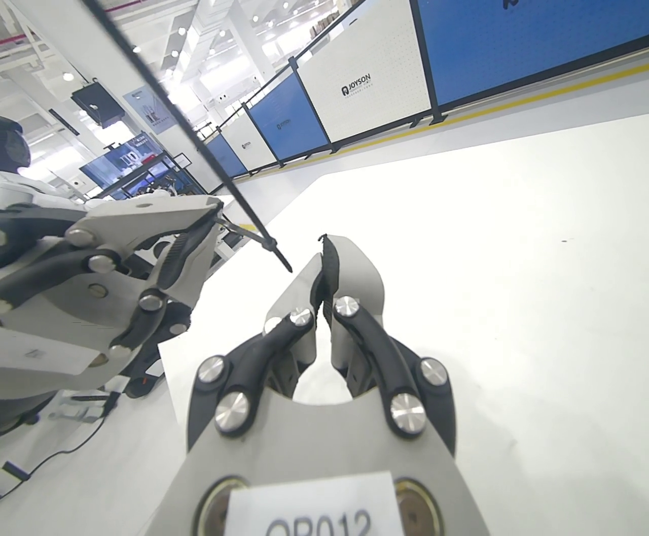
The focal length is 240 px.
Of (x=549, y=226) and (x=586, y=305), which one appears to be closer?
(x=586, y=305)

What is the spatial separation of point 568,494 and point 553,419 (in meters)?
0.04

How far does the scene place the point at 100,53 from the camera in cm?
368.9

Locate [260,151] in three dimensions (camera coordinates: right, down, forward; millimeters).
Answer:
(-1162, -1858, 3942)

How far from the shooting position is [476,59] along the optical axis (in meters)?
1.73

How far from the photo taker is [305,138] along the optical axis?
318.1 centimetres

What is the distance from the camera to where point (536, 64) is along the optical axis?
1.58 metres

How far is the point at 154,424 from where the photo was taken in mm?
1261

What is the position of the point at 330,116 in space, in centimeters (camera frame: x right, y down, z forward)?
(3.6, -171.6, 274.8)

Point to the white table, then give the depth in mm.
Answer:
[481,229], 265 mm

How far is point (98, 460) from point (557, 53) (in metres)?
3.84

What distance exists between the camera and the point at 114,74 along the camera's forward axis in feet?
12.62

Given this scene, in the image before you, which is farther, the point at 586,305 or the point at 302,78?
the point at 302,78

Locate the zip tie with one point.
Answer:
(203, 147)

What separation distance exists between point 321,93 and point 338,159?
2.449 ft

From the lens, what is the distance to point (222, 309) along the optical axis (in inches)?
16.25

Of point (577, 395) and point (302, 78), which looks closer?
point (577, 395)

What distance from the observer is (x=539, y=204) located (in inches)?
9.82

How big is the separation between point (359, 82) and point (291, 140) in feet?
4.49
